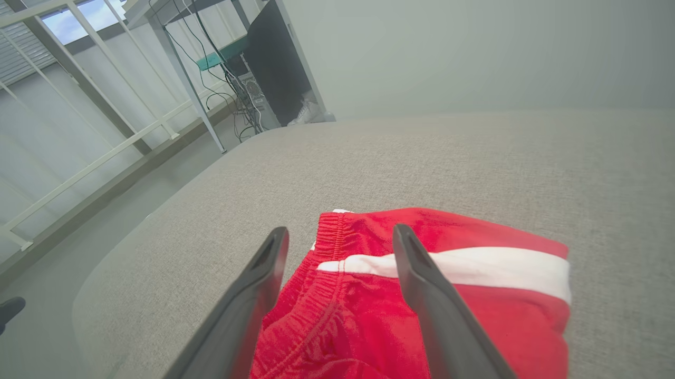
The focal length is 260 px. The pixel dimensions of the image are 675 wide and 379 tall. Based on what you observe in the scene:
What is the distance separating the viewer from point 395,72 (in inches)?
24.23

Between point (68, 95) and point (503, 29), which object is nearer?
point (503, 29)

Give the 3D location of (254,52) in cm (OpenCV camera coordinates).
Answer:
(-34.1, -57.3, 108.8)

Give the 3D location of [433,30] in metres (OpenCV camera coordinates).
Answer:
(0.197, -0.319, 0.516)

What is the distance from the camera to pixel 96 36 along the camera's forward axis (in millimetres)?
1294

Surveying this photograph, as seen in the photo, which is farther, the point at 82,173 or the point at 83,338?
the point at 82,173

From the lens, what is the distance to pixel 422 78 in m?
0.591

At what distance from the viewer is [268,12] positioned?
3.250 feet

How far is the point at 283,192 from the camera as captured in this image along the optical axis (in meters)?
0.343

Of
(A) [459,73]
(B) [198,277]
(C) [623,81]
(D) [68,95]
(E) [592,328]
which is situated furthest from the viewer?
(D) [68,95]

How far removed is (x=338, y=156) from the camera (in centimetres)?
37.5

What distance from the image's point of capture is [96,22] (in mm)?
1306

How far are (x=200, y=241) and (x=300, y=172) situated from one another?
0.157 m

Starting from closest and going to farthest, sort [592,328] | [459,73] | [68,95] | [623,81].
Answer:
[592,328]
[623,81]
[459,73]
[68,95]

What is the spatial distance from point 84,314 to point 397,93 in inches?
27.55

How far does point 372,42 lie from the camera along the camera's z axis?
594mm

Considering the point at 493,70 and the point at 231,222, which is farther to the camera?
the point at 493,70

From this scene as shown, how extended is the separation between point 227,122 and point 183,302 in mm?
1477

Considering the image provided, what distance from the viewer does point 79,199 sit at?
133.7 centimetres

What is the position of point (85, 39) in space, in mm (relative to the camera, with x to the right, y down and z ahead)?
(-1306, -776, 1287)

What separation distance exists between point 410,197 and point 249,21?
1.446 meters

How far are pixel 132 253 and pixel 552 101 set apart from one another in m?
0.767

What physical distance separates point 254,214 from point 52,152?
1.630 meters
